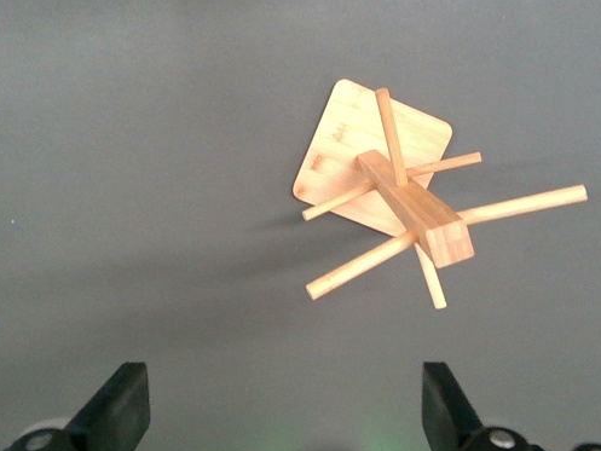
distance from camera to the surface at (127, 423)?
5.4 inches
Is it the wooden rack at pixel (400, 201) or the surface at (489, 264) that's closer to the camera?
the wooden rack at pixel (400, 201)
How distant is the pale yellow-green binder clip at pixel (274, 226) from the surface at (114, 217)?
I'd need a view that shows the pale yellow-green binder clip, and this one doesn't.
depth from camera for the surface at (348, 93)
22.7 inches
